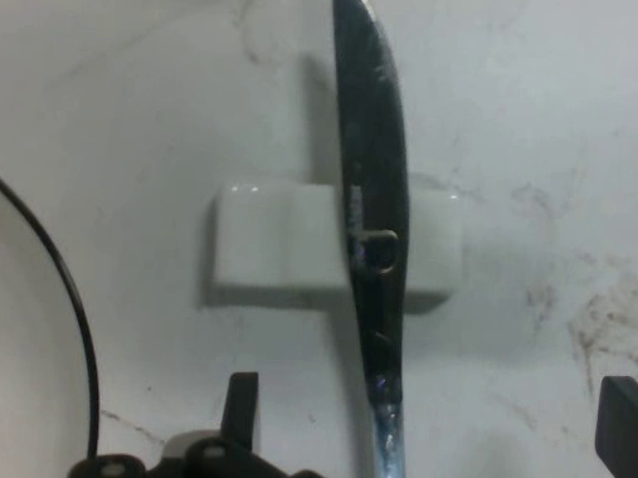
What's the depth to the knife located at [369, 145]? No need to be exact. 211 mm
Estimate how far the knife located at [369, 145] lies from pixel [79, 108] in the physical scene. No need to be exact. 90 mm
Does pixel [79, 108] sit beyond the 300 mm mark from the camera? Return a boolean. False
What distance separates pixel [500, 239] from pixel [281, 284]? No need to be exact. 69 mm
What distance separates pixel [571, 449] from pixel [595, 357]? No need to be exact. 28 mm
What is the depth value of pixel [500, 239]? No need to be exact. 233 mm
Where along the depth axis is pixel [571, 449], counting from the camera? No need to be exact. 226 mm
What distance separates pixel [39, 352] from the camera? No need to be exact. 219 mm
